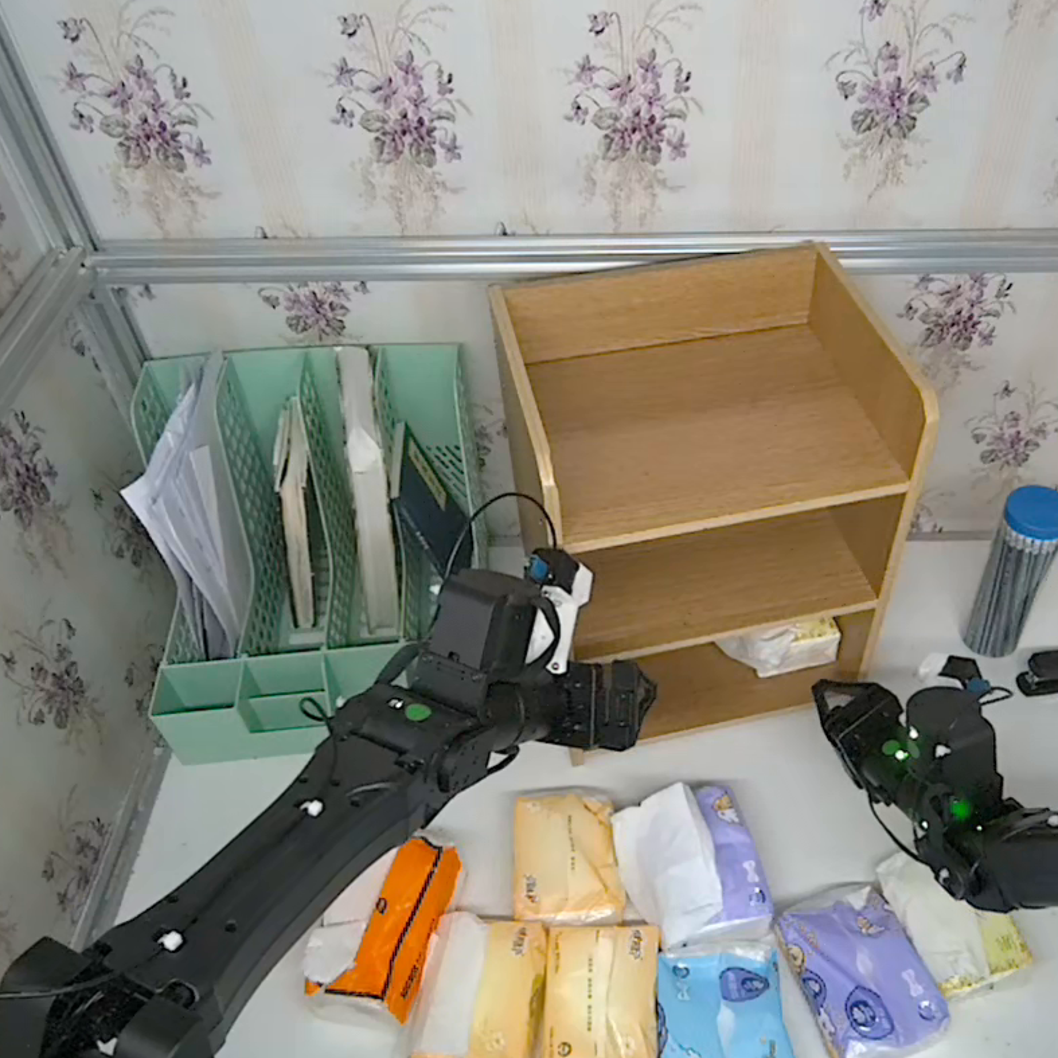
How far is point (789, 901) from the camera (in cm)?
88.4
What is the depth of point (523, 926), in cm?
86.4
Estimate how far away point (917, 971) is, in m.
0.838
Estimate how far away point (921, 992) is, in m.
0.828
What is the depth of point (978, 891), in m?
0.725
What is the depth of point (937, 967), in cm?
83.8
